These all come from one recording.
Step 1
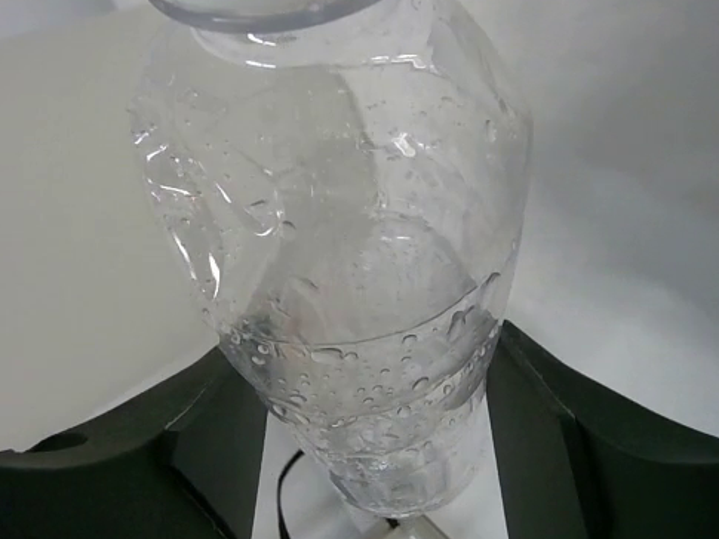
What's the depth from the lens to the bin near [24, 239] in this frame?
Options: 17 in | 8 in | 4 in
8 in
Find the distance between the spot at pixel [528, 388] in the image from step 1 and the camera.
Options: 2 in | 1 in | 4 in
4 in
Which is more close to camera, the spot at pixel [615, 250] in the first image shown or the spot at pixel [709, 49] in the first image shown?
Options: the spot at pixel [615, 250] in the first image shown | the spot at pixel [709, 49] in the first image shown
the spot at pixel [709, 49] in the first image shown
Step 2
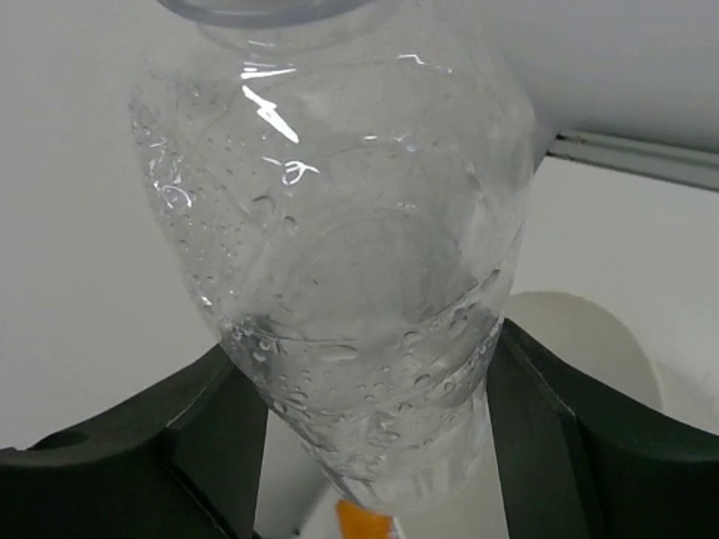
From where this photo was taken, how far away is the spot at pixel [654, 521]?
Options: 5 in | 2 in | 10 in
2 in
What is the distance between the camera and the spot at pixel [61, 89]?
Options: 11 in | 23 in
23 in
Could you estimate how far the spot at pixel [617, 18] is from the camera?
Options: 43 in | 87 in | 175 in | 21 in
21 in
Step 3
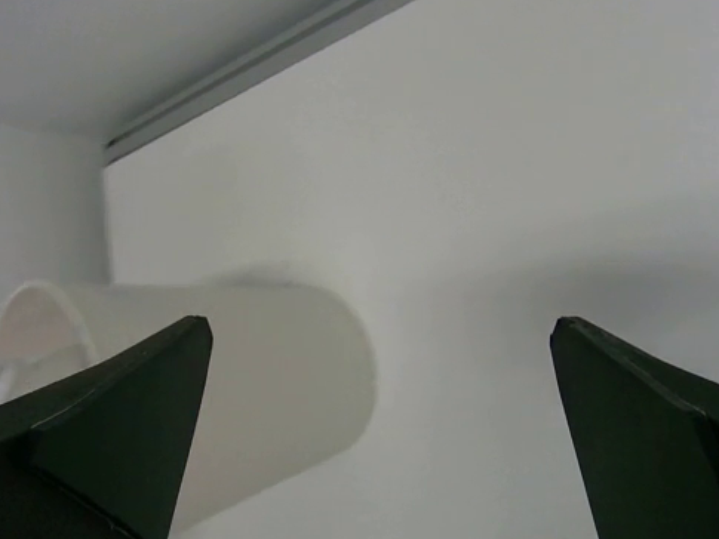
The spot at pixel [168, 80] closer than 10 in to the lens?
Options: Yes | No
No
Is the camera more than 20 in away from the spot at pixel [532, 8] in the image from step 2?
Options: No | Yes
Yes
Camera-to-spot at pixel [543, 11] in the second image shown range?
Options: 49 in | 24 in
24 in
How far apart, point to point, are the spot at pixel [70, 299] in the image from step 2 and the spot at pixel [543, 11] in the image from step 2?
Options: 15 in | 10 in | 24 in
24 in
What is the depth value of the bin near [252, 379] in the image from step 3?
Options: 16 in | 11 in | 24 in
16 in
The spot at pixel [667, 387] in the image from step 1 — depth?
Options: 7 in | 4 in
7 in
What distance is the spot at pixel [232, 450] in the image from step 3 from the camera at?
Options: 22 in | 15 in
15 in
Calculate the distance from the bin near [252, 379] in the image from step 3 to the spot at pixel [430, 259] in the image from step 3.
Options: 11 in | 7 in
7 in
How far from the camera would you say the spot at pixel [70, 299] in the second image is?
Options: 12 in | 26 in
26 in
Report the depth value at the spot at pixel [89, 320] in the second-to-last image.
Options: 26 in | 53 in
26 in
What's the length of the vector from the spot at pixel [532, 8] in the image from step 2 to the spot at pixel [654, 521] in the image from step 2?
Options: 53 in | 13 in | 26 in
26 in
